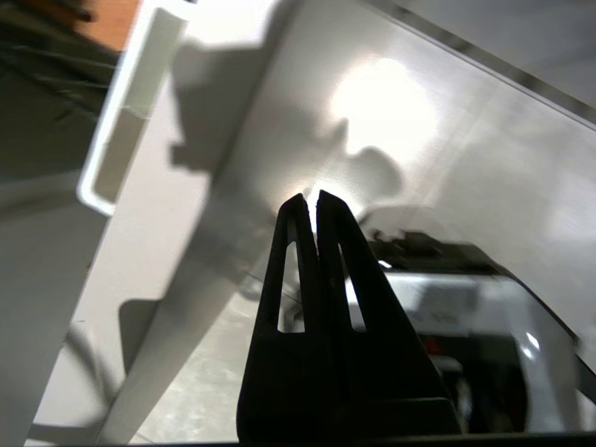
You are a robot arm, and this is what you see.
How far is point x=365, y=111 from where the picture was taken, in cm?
83.5 centimetres
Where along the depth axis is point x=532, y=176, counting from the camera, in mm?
807 millimetres
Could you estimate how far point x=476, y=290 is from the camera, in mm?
644 millimetres
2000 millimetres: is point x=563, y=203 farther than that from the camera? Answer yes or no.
no
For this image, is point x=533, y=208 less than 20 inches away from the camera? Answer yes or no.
no
